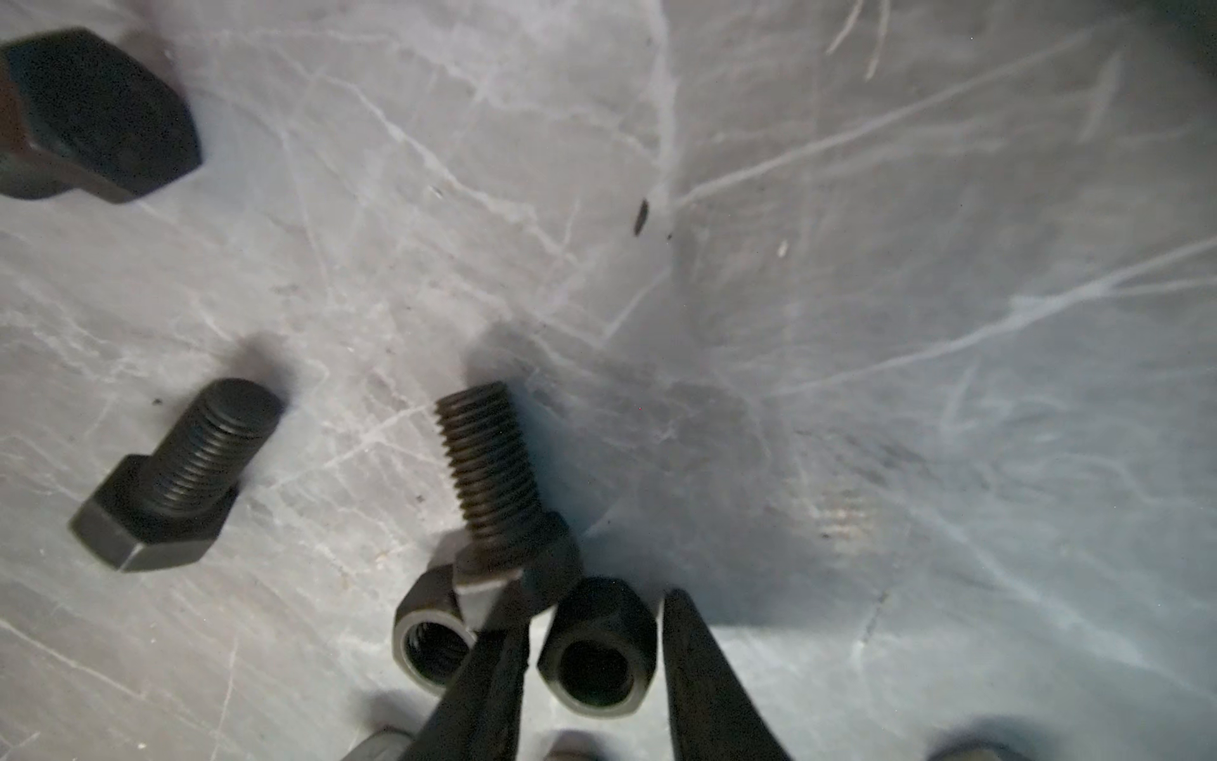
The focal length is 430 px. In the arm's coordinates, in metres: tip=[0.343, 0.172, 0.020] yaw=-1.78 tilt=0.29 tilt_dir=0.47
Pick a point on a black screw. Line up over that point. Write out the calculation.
Black screw: pixel (491, 474)
Spot straight below the gripper: (590, 613)
Offset right in the image ≈ -0.017 m
Offset up in the image ≈ 0.034 m
Image right, in the arm's axes = (cos(yaw), sin(yaw)) = (cos(-1.78), sin(-1.78)) = (-0.208, -0.978)
Image up, in the arm's axes = (-sin(yaw), cos(yaw)) = (0.978, -0.208)
Move = offset right * image right + offset up * image up = -0.017 * (-0.208, -0.978) + 0.034 * (0.978, -0.208) = (0.037, 0.010) m
Target = tip + move = (0.343, 0.172) + (0.037, 0.010) = (0.380, 0.182) m
Length of the move = sqrt(0.037^2 + 0.010^2) = 0.038 m
Lined up already (within 0.02 m)? 0.038 >= 0.02, so no
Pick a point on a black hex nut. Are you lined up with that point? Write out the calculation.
Black hex nut: pixel (595, 653)
Spot straight below the gripper: (590, 613)
Offset right in the image ≈ 0.001 m
Offset up in the image ≈ -0.011 m
Image right, in the arm's axes = (cos(yaw), sin(yaw)) = (cos(-1.78), sin(-1.78)) = (-0.208, -0.978)
Image up, in the arm's axes = (-sin(yaw), cos(yaw)) = (0.978, -0.208)
Move = offset right * image right + offset up * image up = 0.001 * (-0.208, -0.978) + (-0.011) * (0.978, -0.208) = (-0.011, 0.001) m
Target = tip + move = (0.343, 0.172) + (-0.011, 0.001) = (0.332, 0.173) m
Length of the move = sqrt((-0.011)^2 + 0.001^2) = 0.011 m
Lined up (within 0.02 m)? 0.011 < 0.02, so yes
